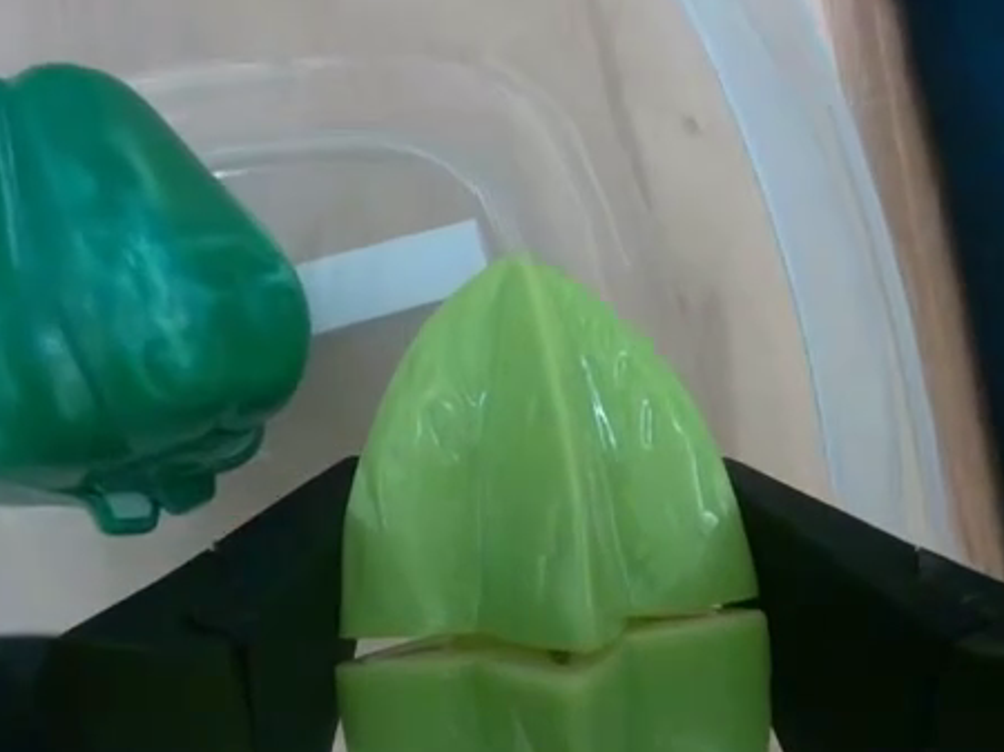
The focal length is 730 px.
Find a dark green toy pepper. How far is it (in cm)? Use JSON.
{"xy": [97, 326], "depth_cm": 7.5}
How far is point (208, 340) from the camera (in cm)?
7.9
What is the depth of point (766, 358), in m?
0.12
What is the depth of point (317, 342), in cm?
11.3
